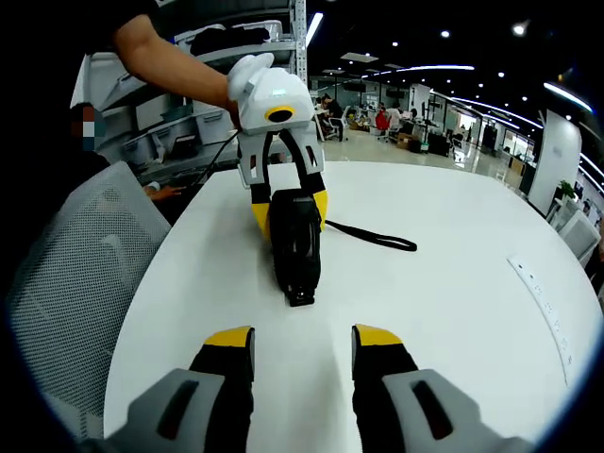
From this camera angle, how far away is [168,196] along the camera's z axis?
2.693 feet

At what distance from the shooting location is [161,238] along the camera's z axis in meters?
0.282

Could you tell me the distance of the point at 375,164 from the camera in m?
0.532

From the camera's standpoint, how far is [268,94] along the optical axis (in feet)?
0.459

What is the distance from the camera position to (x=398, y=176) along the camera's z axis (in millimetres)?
466

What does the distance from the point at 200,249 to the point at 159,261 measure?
0.230ft

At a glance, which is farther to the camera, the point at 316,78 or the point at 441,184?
the point at 316,78

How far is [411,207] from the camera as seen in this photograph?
13.29 inches

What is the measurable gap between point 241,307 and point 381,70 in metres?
6.631

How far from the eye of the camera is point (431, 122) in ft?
11.311

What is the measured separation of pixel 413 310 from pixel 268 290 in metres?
0.154

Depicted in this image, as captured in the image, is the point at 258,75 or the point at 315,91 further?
the point at 315,91

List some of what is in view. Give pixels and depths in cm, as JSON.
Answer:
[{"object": "case", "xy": [293, 244], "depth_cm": 17.8}]

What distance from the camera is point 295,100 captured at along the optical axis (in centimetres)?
14.8

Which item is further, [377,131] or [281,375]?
[377,131]

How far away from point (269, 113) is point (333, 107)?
14.824ft

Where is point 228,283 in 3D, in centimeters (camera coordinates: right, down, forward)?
(-8.5, 5.7, 20.7)

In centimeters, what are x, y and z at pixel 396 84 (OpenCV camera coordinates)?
(271.8, -441.6, 424.6)
